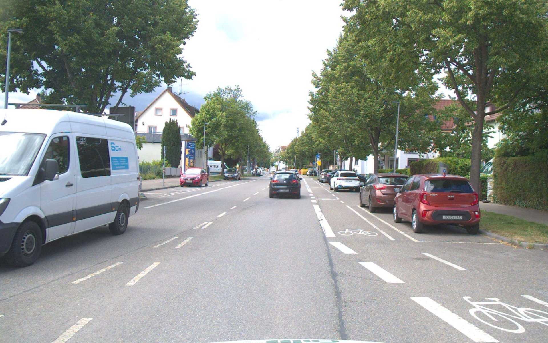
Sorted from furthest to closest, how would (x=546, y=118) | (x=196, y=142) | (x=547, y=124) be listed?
1. (x=196, y=142)
2. (x=547, y=124)
3. (x=546, y=118)

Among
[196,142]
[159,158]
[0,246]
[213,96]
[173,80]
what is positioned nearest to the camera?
[0,246]

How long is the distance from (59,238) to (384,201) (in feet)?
39.1

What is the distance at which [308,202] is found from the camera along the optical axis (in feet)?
72.7

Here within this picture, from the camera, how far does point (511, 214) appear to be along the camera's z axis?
50.8ft

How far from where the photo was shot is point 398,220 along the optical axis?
14.3 meters

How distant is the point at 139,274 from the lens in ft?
22.3

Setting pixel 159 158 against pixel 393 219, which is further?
pixel 159 158

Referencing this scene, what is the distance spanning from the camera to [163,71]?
803 inches

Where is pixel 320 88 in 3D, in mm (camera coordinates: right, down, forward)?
(3211, -5873, 35283)

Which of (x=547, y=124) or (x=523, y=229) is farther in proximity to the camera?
(x=547, y=124)

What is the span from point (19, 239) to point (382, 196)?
1274 centimetres

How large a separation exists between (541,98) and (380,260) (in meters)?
12.9

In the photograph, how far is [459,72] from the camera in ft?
59.2

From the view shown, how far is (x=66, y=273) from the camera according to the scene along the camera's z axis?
23.1 ft

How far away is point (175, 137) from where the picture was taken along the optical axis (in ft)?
180

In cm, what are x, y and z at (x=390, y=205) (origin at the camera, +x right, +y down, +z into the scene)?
(422, 134, 1743)

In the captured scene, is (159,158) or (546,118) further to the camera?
(159,158)

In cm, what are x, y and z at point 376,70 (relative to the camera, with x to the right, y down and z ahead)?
(347, -334, 1637)

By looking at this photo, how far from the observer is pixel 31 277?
669cm

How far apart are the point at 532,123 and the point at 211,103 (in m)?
40.9

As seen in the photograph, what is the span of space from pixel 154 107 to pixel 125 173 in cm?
5438

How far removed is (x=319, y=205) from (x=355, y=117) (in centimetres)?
1202
